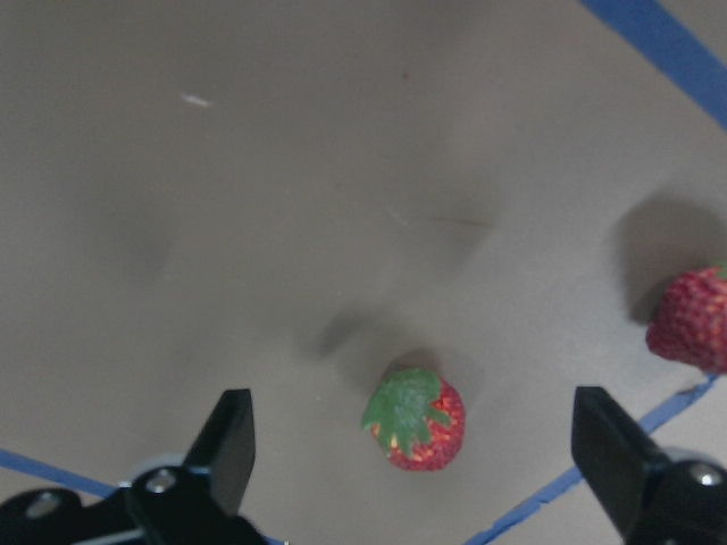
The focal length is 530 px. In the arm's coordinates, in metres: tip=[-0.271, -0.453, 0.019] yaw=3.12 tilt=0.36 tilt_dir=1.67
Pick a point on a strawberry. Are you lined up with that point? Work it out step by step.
Strawberry: at (415, 411)
Going straight down, the gripper lands at: (410, 397)
Error right in the image ≈ 0.001 m
Error up in the image ≈ -0.003 m
Image right, in the arm's axes = (cos(yaw), sin(yaw)) = (cos(3.12), sin(3.12)) = (-1.000, 0.022)
Image up, in the arm's axes = (-sin(yaw), cos(yaw)) = (-0.022, -1.000)
Move = error right × image right + error up × image up = 0.001 × (-1.000, 0.022) + (-0.003) × (-0.022, -1.000) = (-0.001, 0.003) m
Goal = tip + move = (-0.271, -0.453) + (-0.001, 0.003) = (-0.272, -0.450) m
Length of the move = √((-0.001)² + 0.003²) = 0.003 m
Lined up (within 0.02 m)? 0.003 < 0.02, so yes
